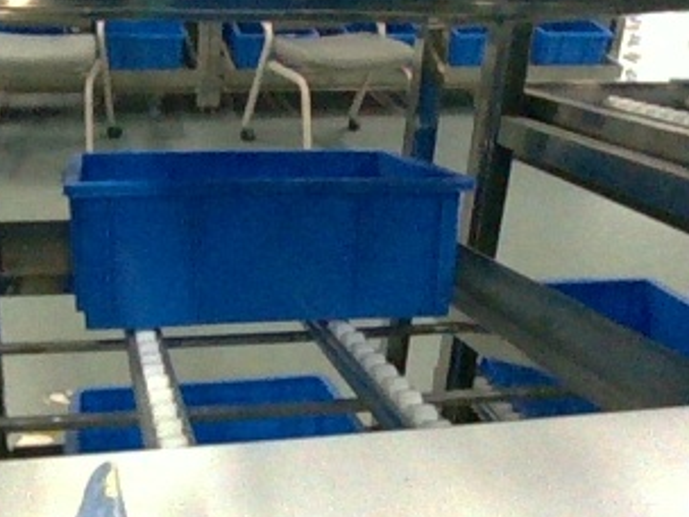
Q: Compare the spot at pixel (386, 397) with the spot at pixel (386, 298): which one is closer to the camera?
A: the spot at pixel (386, 397)
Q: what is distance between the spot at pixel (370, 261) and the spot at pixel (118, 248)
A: 29.9 cm
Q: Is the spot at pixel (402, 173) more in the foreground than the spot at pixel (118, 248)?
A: nope
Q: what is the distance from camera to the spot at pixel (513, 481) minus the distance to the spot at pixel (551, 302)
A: -43.4 cm
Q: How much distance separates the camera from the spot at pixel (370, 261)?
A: 109.8 cm
